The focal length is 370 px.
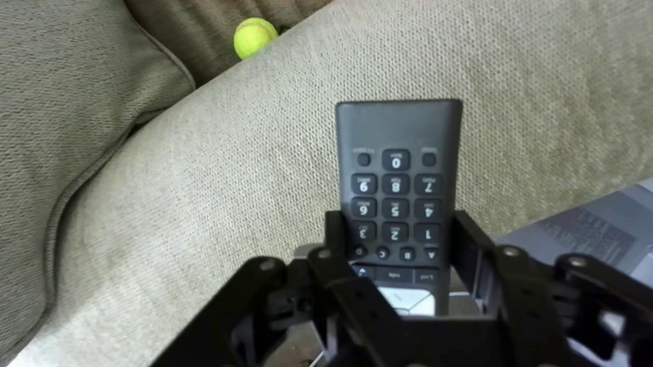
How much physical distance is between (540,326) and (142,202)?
342 millimetres

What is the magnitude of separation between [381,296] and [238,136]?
0.253 metres

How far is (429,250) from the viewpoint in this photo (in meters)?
0.152

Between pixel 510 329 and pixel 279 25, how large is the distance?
0.498 metres

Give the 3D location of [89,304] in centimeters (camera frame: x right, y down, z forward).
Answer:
(-23.1, 11.4, 36.2)

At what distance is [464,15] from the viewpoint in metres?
0.272

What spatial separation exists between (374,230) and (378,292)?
0.056 meters

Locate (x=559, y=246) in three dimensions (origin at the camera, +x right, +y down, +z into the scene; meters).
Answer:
(0.328, 0.086, 0.533)

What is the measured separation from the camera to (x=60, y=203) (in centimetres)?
36.1

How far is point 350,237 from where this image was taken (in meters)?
0.155

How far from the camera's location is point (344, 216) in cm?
15.5

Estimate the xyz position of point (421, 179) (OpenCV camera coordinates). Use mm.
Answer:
(36, -3, 146)

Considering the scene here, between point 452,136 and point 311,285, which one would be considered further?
point 452,136

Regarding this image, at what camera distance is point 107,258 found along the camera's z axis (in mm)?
353

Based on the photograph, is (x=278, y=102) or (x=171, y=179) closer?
(x=278, y=102)

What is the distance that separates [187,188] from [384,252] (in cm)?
23.3

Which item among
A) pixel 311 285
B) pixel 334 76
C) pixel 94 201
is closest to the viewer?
pixel 311 285

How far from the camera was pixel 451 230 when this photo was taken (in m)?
0.155

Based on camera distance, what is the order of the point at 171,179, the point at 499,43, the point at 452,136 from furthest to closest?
the point at 171,179 > the point at 499,43 > the point at 452,136

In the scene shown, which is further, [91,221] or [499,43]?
[91,221]

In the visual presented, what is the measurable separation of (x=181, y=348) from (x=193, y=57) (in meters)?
0.508

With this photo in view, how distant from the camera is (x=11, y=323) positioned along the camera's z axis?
0.329 m

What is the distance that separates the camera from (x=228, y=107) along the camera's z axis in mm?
338
